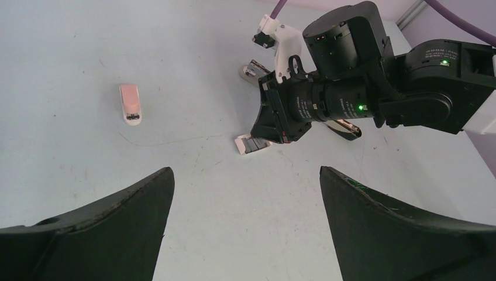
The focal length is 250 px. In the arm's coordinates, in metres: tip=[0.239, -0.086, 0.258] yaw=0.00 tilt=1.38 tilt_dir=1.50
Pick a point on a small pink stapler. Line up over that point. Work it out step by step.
Small pink stapler: at (130, 95)
Where the gripper would land: (194, 232)
Error right in the image ≈ -0.120 m
Error up in the image ≈ 0.189 m
Image right, in the arm's axes = (cos(yaw), sin(yaw)) = (cos(0.00), sin(0.00)) = (1.000, 0.000)
Image up, in the arm's axes = (-sin(yaw), cos(yaw)) = (0.000, 1.000)
Move = error right × image right + error up × image up = -0.120 × (1.000, 0.000) + 0.189 × (0.000, 1.000) = (-0.120, 0.189) m
New position = tip + move = (0.239, -0.086) + (-0.120, 0.189) = (0.119, 0.103) m
Distance to move = √((-0.120)² + 0.189²) = 0.224 m
Lined up before moving (within 0.02 m)? 0.224 ≥ 0.02, so no
